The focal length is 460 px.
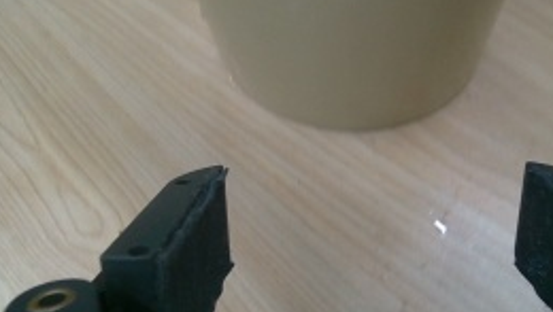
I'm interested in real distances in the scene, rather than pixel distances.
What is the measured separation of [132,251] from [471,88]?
7.19 inches

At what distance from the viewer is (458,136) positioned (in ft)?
0.64

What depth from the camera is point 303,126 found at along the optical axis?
0.20m

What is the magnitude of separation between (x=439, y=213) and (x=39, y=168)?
0.546 ft

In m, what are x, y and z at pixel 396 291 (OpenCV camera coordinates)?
(0.044, 0.050, 0.164)

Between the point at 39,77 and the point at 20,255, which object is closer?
the point at 20,255

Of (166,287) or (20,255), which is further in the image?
(20,255)

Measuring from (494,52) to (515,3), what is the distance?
4.0cm

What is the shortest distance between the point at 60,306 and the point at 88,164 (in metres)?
0.15

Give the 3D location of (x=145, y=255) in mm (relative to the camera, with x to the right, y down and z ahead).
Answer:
(-18, 14, 69)

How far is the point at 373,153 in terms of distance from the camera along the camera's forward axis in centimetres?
19.5

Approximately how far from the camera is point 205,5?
18.5 centimetres

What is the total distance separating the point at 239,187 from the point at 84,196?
0.205ft

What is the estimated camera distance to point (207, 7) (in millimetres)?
185

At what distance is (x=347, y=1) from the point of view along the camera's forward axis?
0.467ft

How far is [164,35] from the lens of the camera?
242 mm

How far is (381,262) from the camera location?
170mm

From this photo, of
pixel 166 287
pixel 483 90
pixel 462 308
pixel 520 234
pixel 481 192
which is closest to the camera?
pixel 166 287

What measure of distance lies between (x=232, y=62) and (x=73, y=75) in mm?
81

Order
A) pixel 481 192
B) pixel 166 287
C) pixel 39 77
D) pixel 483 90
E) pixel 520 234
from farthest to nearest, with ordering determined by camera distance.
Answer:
pixel 39 77 → pixel 483 90 → pixel 481 192 → pixel 520 234 → pixel 166 287

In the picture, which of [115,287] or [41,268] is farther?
[41,268]

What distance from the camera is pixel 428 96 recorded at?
0.618 feet

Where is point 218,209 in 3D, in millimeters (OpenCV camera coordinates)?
(-11, 11, 94)
